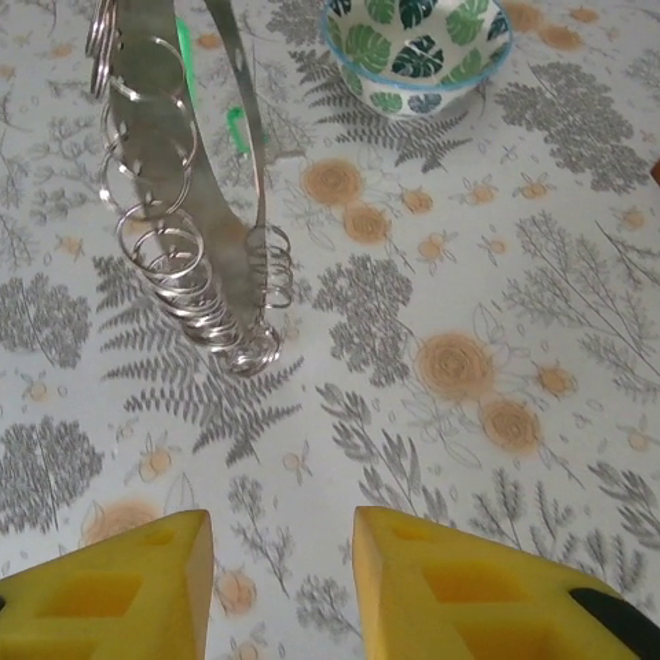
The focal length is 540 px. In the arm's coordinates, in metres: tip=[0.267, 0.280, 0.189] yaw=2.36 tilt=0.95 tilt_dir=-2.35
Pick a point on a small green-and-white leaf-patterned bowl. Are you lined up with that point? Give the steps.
Small green-and-white leaf-patterned bowl: at (411, 55)
Going straight down, the gripper lands at: (282, 593)
Gap right in the picture ≈ 0.103 m
Gap up in the picture ≈ 0.357 m
Picture right, in the arm's axes = (cos(yaw), sin(yaw)) = (cos(2.36), sin(2.36)) = (-0.710, 0.704)
Picture up, in the arm's axes = (-sin(yaw), cos(yaw)) = (-0.704, -0.710)
Move = gap right × picture right + gap up × picture up = 0.103 × (-0.710, 0.704) + 0.357 × (-0.704, -0.710) = (-0.324, -0.181) m
New position = tip + move = (0.267, 0.280) + (-0.324, -0.181) = (-0.057, 0.099) m
Distance to move = √((-0.324)² + (-0.181)²) = 0.371 m
Lined up (within 0.02 m)? 0.371 ≥ 0.02, so no
